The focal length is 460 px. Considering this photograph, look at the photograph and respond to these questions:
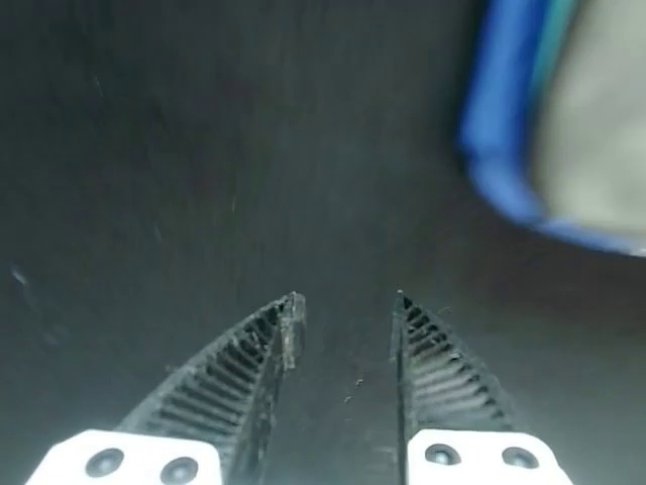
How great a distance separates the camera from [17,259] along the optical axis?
0.228 meters

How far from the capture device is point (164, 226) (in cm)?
22.9

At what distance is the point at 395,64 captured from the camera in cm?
23.1

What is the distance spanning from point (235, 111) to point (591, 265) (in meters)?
0.195

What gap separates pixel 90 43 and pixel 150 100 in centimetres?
4.1

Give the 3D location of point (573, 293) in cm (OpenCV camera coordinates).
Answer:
(12.9, 2.9, 23.3)

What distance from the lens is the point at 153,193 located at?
0.751 ft

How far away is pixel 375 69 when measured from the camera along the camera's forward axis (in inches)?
9.10

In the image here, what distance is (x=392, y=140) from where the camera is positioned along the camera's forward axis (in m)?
0.231

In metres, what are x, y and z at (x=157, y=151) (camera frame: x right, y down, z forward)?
(-0.079, -0.042, 0.229)

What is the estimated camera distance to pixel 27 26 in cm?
22.8

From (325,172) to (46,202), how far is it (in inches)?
5.47

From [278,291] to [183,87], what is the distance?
112 mm

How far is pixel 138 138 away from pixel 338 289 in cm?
12.5

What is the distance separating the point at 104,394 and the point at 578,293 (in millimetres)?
243

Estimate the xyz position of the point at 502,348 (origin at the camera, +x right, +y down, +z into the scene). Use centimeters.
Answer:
(9.3, 5.7, 23.2)

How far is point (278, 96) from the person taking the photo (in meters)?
0.230

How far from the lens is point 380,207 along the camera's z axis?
231 mm
